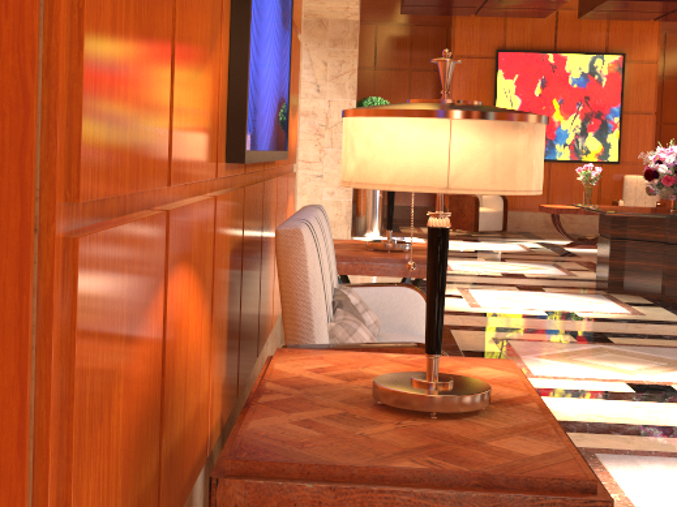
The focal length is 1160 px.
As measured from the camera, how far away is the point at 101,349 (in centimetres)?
183

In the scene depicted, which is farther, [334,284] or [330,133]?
[330,133]

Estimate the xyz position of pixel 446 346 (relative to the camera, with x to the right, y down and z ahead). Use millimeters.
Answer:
(665, 570, 7205)

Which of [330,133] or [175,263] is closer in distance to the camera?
[175,263]

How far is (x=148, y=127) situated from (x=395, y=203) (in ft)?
61.4

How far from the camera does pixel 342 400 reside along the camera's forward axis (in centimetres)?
267

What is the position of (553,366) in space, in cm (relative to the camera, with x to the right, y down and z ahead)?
(122, 64, 665)

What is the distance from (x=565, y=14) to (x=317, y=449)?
16957mm

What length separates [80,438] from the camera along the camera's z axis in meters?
1.72

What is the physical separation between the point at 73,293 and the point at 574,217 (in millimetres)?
17435

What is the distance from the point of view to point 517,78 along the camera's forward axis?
60.1 feet

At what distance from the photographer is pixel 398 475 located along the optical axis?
212 cm

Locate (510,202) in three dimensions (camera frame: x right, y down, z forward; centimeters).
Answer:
(273, -81, 1855)

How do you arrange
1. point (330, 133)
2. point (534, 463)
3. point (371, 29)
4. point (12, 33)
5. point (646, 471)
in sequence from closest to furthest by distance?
point (12, 33) → point (534, 463) → point (646, 471) → point (330, 133) → point (371, 29)

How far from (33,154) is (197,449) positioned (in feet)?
5.37

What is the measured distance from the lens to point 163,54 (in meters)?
2.28

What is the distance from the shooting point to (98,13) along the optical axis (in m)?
1.71

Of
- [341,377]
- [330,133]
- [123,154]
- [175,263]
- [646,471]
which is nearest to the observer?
[123,154]

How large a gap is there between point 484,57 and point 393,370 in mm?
15834

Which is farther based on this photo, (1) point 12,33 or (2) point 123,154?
(2) point 123,154

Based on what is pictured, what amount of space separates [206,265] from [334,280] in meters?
1.63

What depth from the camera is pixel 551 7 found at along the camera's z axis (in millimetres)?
16145

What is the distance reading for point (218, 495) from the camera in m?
2.11
